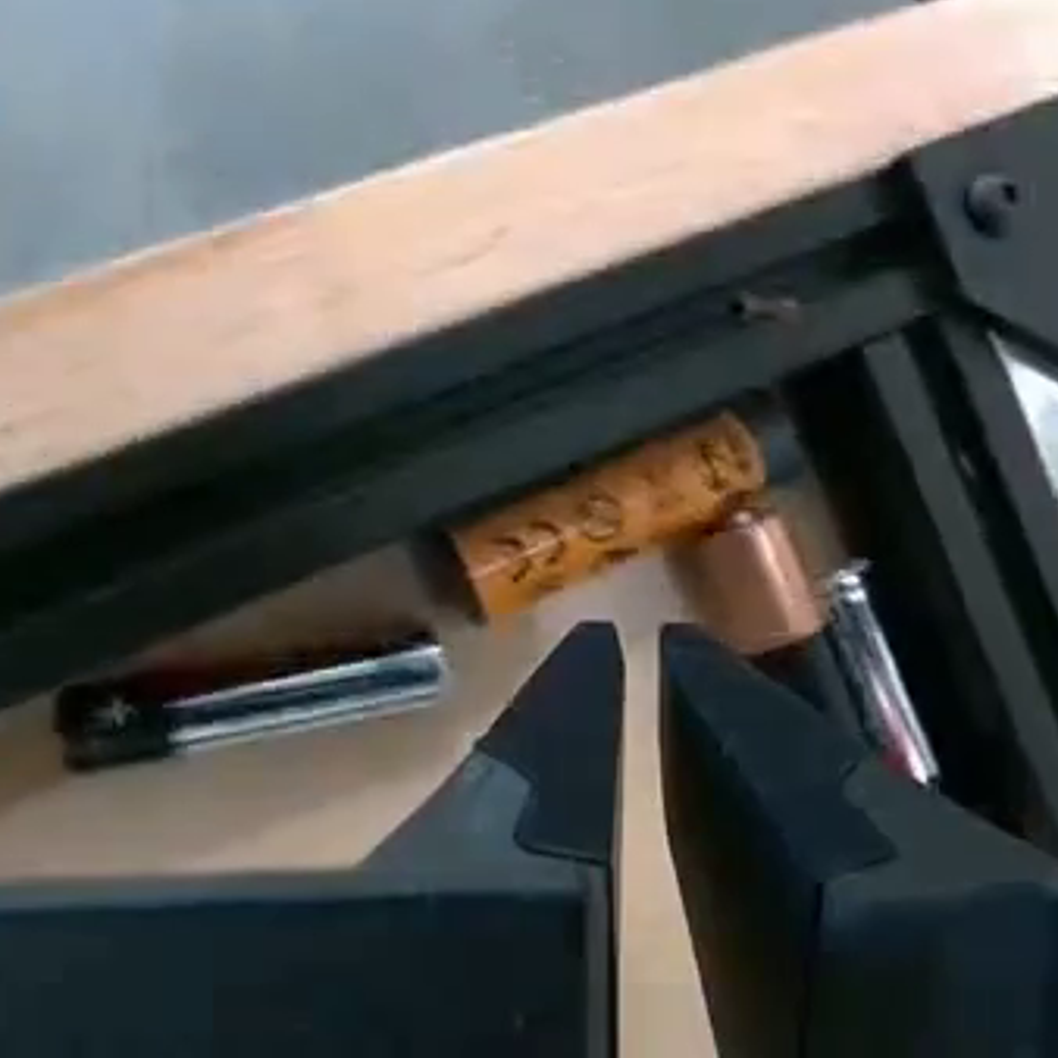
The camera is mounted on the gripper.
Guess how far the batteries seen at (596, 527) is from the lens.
About 0.129 meters

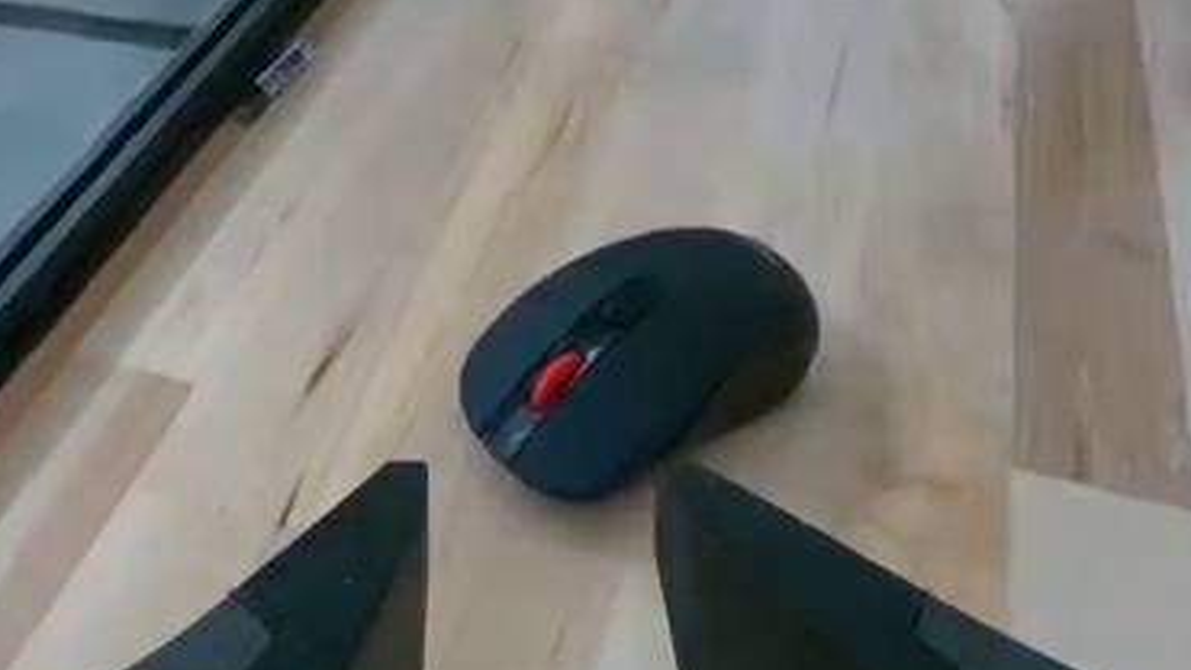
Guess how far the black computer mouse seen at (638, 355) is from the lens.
About 0.260 meters

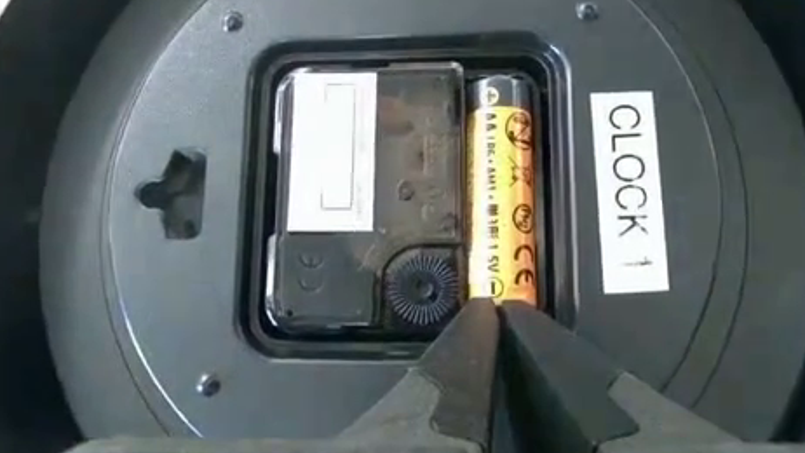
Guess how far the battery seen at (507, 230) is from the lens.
About 0.104 meters

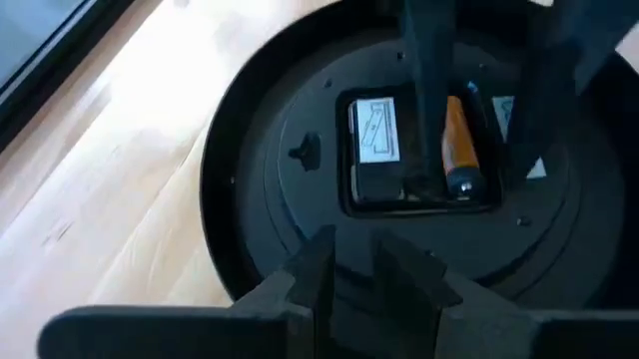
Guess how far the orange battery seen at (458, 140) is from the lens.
About 0.138 meters

